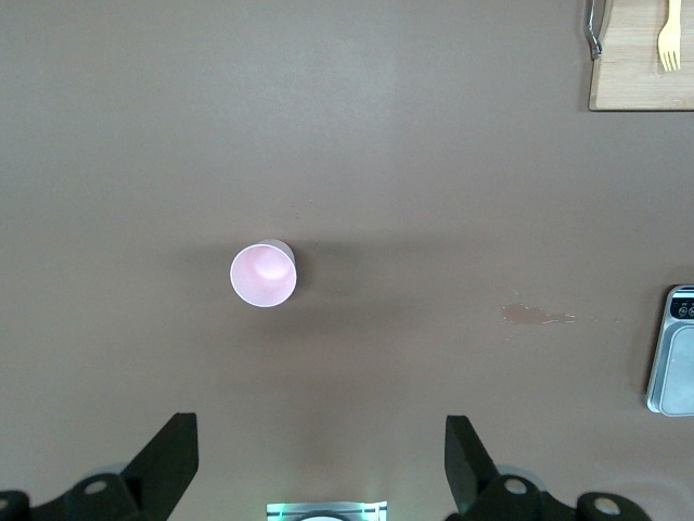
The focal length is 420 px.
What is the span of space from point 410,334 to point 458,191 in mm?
211

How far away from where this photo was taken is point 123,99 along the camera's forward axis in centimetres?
50.7

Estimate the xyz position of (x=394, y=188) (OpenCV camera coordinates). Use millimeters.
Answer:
(57, -100, 549)

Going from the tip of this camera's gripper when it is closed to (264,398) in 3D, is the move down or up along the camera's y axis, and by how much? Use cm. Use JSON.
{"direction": "down", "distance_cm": 13.6}

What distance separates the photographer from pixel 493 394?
0.64 meters

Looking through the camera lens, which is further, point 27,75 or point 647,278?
point 647,278

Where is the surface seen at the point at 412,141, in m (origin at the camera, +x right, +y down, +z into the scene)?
(0.079, -0.157, 0.534)

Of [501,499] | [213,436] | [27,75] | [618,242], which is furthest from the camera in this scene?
[213,436]

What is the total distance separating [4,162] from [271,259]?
1.152 feet

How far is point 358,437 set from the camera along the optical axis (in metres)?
0.65

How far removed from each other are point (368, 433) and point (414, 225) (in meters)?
0.33

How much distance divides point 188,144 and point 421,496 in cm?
63.7

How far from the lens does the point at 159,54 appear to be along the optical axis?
49.6cm

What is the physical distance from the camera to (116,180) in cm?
53.2

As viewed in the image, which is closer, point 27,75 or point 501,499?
point 501,499

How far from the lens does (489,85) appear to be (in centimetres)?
51.9

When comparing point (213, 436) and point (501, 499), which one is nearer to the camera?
point (501, 499)

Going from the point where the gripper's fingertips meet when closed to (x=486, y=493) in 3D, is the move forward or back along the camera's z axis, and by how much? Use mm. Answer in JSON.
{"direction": "back", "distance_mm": 60}

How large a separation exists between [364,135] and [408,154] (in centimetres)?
6.1

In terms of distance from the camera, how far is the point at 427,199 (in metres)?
0.55

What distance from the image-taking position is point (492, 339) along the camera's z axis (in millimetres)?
611

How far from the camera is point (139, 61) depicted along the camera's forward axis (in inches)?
19.55

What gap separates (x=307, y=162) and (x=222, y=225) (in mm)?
139

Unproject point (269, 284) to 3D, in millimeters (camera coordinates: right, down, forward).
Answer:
(-107, 26, 558)

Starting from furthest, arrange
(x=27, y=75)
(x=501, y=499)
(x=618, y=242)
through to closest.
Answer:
(x=618, y=242) > (x=27, y=75) > (x=501, y=499)

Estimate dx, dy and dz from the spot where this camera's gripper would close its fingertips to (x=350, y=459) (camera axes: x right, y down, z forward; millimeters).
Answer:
(11, 243, 493)

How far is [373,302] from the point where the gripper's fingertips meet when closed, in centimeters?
42.8
